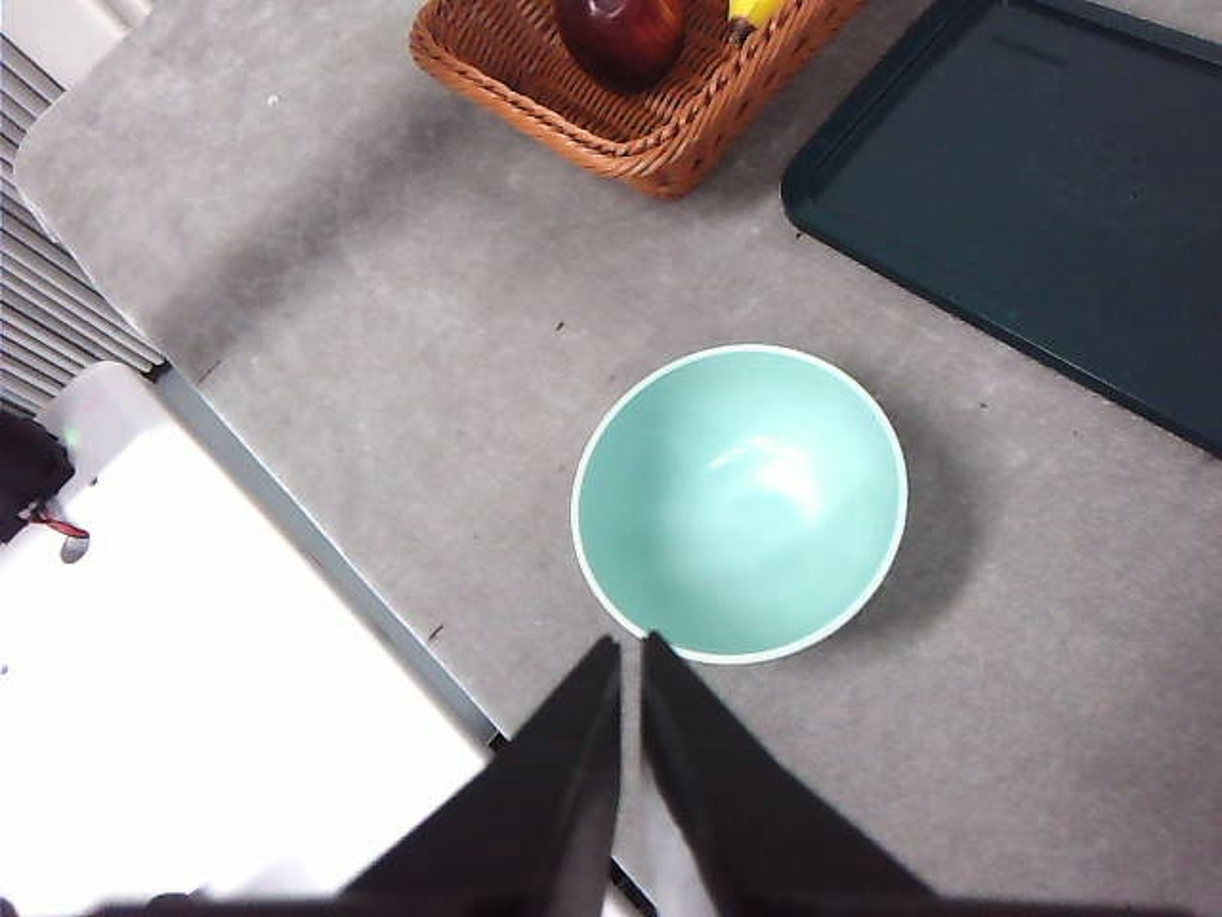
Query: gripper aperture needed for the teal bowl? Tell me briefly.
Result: The estimated width of the teal bowl is 11.9 cm.
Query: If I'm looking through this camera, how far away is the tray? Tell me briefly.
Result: Looking through the camera, the tray is about 37.3 cm away.
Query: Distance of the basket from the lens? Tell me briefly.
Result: Along the camera's viewing axis, the basket is 47.5 cm out.
